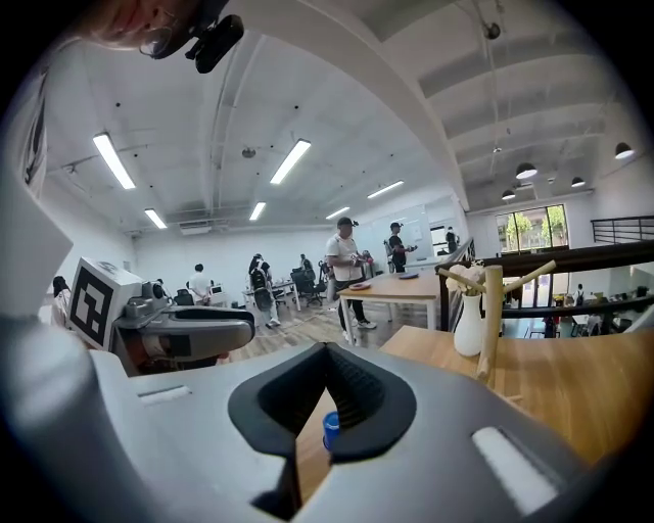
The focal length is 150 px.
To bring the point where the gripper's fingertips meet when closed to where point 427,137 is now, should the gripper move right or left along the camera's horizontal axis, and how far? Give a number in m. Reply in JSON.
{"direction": "right", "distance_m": 1.010}

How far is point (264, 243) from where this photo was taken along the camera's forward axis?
540.4 centimetres

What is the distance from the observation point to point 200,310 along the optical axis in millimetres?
154

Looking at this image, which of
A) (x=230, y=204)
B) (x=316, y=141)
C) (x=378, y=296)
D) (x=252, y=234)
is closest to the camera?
(x=378, y=296)

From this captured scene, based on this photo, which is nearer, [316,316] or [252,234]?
[316,316]

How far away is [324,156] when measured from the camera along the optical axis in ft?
11.00

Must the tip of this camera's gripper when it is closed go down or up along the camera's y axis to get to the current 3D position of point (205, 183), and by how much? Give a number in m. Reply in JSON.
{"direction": "up", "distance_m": 1.876}

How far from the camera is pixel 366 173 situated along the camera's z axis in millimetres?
4486

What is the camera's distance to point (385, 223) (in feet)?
17.11

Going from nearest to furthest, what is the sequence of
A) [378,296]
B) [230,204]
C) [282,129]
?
1. [378,296]
2. [282,129]
3. [230,204]

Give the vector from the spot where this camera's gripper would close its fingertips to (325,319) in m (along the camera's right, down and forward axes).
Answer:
(-0.034, 1.012, 2.863)

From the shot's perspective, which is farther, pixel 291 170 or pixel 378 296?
pixel 291 170

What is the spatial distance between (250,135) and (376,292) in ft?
10.79

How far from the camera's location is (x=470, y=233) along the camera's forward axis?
4952 mm

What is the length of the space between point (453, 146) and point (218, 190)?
624.2 centimetres

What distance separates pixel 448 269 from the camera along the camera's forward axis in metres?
0.60

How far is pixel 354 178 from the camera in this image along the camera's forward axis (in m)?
4.72

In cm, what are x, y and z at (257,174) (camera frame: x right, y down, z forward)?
(-179.4, -232.8, 340.5)

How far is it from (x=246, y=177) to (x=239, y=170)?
0.36 metres

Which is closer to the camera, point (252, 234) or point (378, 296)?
point (378, 296)

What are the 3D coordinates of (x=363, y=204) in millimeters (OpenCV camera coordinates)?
(1392, -2368, 5717)

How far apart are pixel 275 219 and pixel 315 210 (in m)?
1.75

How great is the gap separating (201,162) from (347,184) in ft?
14.63

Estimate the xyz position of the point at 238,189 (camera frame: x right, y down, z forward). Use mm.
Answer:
(-2541, -2178, 3811)

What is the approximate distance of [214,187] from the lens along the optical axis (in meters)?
3.11

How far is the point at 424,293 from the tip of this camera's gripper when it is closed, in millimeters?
1170

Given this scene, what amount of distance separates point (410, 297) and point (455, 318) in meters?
0.36
